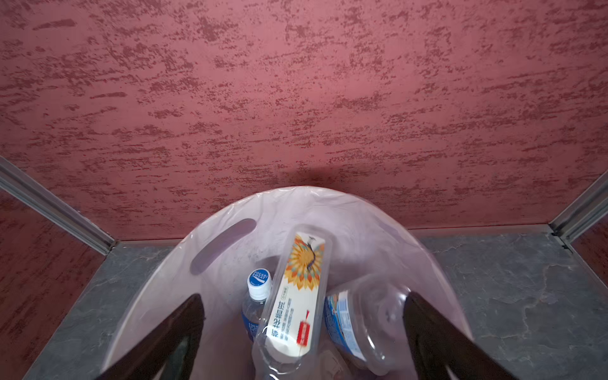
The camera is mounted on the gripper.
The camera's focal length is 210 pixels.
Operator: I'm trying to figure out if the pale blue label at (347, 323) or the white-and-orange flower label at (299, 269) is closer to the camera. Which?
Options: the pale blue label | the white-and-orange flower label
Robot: the pale blue label
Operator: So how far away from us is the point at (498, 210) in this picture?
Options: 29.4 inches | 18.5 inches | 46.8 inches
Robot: 18.5 inches
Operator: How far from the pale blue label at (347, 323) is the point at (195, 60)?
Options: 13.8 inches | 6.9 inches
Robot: 13.8 inches
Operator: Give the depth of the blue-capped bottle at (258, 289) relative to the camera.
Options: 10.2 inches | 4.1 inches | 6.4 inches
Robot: 10.2 inches
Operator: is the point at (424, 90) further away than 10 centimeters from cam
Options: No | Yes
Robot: Yes
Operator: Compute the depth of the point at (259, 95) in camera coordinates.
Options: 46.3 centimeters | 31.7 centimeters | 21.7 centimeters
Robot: 31.7 centimeters
